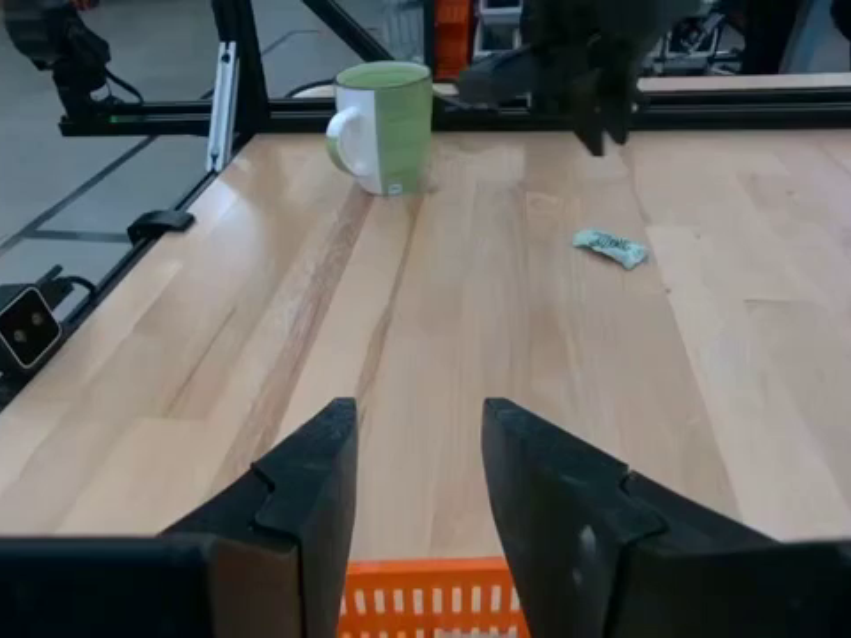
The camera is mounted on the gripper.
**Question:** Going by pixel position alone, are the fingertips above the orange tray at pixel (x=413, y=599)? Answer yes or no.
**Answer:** Yes

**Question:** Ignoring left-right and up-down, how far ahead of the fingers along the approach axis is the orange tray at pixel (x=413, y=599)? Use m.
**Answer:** 0.062 m

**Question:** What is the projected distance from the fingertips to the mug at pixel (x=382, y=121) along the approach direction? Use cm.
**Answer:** 42.3 cm

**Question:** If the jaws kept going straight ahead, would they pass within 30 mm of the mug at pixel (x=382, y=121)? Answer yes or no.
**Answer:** No

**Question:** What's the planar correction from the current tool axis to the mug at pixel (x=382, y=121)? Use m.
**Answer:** Right 0.005 m, then up 0.045 m

